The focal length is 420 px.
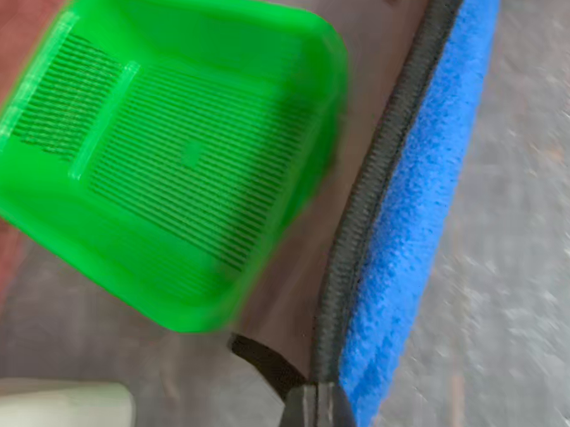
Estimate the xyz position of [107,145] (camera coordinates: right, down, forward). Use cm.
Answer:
(-21.9, -8.2, 54.4)

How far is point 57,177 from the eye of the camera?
527 mm

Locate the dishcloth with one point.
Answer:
(419, 184)

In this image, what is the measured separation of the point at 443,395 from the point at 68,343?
38.9 centimetres

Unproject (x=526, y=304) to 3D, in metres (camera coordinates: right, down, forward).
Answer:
(0.185, 0.064, 0.319)

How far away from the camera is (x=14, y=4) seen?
0.51 m

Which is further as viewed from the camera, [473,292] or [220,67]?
[220,67]

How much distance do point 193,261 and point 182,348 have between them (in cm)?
7.8

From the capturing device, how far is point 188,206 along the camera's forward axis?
1.544 feet

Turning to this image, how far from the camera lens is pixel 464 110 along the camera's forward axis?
0.392 feet

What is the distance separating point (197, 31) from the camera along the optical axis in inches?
18.12

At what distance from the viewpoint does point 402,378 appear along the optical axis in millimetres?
345

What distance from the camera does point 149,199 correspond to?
496 mm

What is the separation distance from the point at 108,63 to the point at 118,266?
28.8 centimetres

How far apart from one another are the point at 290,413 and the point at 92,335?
1.479ft

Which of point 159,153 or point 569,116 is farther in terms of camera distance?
point 159,153

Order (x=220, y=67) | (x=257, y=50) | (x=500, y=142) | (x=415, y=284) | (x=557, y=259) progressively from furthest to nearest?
(x=220, y=67) → (x=257, y=50) → (x=500, y=142) → (x=557, y=259) → (x=415, y=284)

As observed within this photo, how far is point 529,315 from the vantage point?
316mm
